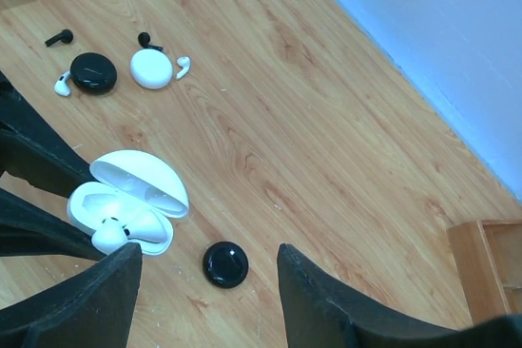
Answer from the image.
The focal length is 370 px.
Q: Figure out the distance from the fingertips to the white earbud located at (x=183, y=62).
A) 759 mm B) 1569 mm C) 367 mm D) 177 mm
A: C
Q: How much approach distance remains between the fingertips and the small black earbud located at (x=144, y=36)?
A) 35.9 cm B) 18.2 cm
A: A
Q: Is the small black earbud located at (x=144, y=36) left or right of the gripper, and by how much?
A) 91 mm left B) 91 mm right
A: A
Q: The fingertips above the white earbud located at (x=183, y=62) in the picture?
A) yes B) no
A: B
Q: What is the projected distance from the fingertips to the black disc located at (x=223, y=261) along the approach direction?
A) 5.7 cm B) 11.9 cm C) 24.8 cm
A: B
